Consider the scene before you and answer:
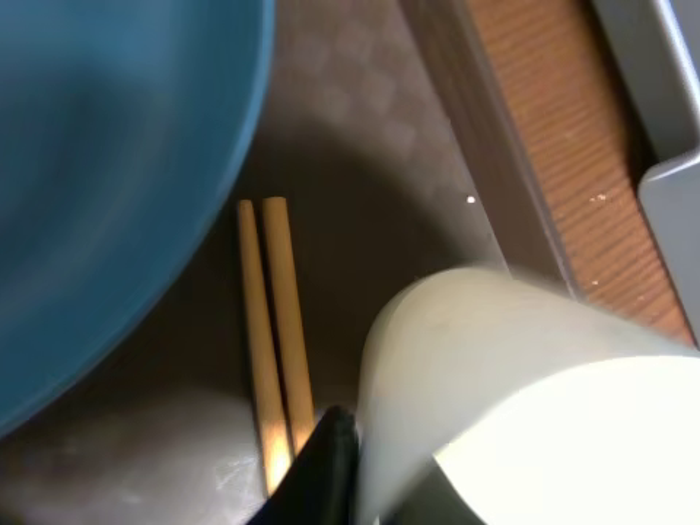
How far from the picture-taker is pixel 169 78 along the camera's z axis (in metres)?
0.121

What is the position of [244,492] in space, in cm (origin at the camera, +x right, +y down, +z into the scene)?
(-3.0, 6.5, 13.4)

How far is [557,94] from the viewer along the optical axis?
18.7 centimetres

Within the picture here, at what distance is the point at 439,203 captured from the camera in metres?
0.163

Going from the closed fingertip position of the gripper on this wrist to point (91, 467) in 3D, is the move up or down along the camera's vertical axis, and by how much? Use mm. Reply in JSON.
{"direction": "down", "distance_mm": 19}

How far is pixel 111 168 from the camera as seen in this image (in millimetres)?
124

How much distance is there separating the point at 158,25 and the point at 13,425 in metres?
0.100

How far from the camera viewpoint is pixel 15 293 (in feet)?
0.368

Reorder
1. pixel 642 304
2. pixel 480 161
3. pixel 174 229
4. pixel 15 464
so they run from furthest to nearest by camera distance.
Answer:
1. pixel 642 304
2. pixel 480 161
3. pixel 15 464
4. pixel 174 229

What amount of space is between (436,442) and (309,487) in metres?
0.020

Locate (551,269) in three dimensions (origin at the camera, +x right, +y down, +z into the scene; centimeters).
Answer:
(7.6, 0.2, 17.6)

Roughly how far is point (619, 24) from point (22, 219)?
0.216m

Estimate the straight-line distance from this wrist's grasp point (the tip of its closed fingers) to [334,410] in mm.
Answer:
8

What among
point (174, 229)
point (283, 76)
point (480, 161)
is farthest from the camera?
point (480, 161)

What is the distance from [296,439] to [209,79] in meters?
0.098

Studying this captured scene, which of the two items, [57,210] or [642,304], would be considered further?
[642,304]

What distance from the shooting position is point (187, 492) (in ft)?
0.423

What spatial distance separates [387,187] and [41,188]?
0.098m

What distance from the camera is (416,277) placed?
0.515 ft

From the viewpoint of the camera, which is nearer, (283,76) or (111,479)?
(111,479)

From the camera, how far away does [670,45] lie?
16.5 centimetres

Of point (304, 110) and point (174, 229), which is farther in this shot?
point (304, 110)

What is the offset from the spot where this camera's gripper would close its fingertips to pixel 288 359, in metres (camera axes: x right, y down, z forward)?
(-0.019, -0.006, 0.042)

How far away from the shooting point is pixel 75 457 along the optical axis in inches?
4.77

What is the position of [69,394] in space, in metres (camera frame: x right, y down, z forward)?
(-0.072, 0.034, 0.122)

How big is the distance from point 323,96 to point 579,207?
11.0cm

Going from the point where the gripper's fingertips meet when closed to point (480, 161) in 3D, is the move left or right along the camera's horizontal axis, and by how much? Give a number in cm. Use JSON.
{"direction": "right", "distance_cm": 4.6}
